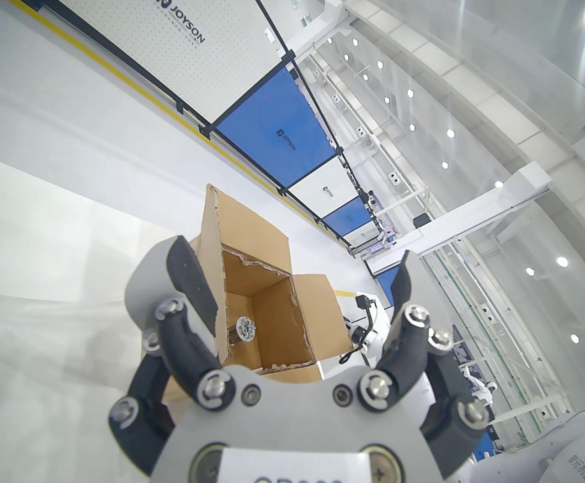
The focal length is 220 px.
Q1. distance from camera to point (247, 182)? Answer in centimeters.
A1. 252.4 cm.

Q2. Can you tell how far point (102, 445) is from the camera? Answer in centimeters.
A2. 26.3 cm.

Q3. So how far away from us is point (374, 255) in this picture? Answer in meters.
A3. 6.047 m.

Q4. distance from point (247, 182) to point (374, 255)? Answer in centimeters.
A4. 458.9 cm.

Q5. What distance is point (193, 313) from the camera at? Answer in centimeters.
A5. 8.2 cm.

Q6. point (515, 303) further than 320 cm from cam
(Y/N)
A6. Y.

